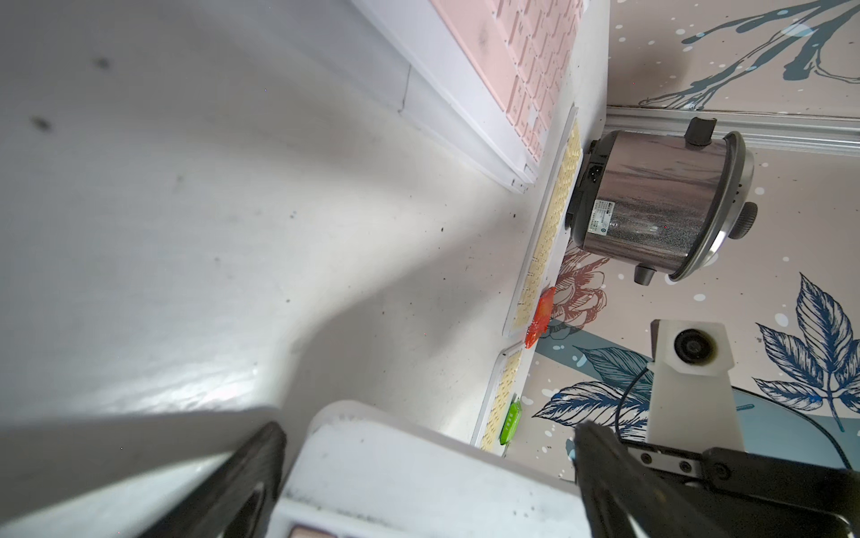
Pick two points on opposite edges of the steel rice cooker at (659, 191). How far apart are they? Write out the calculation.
Physical size ≈ 20.3 cm
Endpoints: (650, 134), (674, 280)
Size in pixels = √((674 − 650)² + (280 − 134)²) = 148 px
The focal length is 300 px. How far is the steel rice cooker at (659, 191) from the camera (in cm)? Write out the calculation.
Depth = focal length × physical size / size in pixels = 300 × 20.3 / 148 = 41.1 cm
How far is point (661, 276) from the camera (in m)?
0.594
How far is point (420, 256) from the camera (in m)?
0.137
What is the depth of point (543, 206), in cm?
32.0
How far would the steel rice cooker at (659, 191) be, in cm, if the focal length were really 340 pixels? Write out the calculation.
Depth = focal length × physical size / size in pixels = 340 × 20.3 / 148 = 46.6 cm
